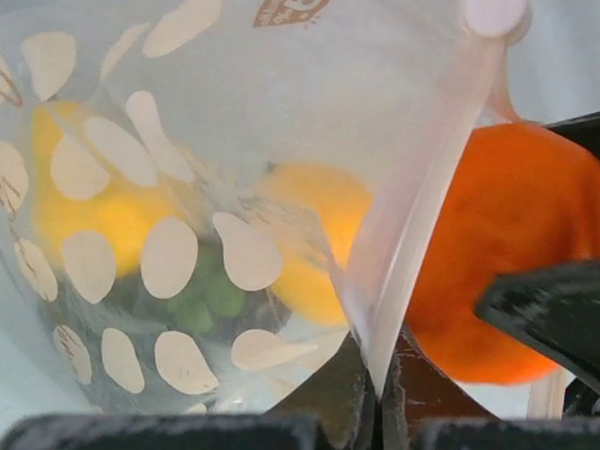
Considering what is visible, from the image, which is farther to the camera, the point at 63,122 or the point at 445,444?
the point at 63,122

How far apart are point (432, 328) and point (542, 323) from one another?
0.029 meters

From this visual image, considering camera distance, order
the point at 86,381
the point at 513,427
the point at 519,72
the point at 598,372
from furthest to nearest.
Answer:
the point at 519,72 → the point at 86,381 → the point at 598,372 → the point at 513,427

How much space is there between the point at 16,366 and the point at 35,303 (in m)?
0.032

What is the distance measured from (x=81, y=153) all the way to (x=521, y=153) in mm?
195

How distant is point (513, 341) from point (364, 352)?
48 mm

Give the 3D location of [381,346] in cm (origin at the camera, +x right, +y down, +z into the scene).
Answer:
(1.7, 2.5, 10.8)

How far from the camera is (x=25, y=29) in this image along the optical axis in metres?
0.301

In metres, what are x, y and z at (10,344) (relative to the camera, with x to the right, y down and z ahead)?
(-0.144, 0.061, 0.292)

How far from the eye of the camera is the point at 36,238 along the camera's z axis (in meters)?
0.275

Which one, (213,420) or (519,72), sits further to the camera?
(519,72)

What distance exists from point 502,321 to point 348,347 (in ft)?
0.132

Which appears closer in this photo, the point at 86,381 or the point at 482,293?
the point at 482,293

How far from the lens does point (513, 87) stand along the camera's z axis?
44.3 cm

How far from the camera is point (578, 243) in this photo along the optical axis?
0.436 feet

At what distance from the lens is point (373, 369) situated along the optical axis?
99 mm

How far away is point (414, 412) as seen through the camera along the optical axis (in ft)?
0.256

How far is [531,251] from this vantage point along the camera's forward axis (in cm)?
13.4

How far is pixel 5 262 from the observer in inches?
11.60

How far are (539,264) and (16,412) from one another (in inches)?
10.69

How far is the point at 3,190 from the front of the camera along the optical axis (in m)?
0.285

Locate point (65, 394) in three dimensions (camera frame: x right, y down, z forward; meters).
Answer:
(-0.122, 0.090, 0.299)

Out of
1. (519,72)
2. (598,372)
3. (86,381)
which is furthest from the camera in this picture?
(519,72)
